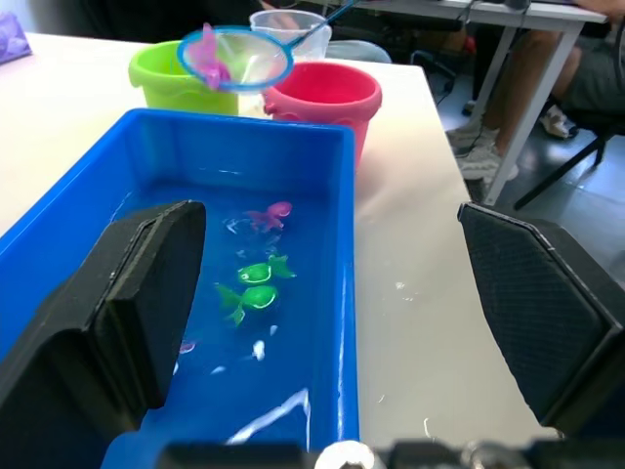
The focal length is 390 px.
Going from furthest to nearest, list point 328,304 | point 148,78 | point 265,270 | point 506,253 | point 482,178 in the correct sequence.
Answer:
1. point 482,178
2. point 148,78
3. point 265,270
4. point 328,304
5. point 506,253

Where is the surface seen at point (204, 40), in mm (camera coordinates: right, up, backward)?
(-90, 166, -325)

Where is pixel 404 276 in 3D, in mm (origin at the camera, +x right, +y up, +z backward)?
(75, -32, -304)

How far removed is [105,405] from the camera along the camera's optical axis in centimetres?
6.3

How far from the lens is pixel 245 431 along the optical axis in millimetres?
200

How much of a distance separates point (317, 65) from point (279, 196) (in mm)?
156

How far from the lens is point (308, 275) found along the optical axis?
279mm

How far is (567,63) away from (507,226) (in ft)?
4.988

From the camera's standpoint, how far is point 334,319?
0.190 meters

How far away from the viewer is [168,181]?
0.350 metres

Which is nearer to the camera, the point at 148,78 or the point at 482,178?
the point at 148,78

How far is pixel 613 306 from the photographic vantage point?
57 millimetres

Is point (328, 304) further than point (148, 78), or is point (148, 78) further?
point (148, 78)

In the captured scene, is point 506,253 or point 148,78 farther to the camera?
point 148,78

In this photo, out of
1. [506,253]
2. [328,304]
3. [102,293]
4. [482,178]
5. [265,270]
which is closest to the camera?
[102,293]

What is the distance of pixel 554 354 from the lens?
2.55 inches

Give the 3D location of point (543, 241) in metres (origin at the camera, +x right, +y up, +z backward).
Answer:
(0.043, -0.001, -0.069)

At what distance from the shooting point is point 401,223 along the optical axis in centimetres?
35.5

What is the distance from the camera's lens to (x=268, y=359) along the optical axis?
9.12 inches

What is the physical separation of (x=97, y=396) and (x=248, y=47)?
333 mm

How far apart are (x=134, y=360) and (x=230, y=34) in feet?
1.104

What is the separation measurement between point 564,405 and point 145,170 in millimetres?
337

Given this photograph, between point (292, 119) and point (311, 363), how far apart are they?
0.202 m
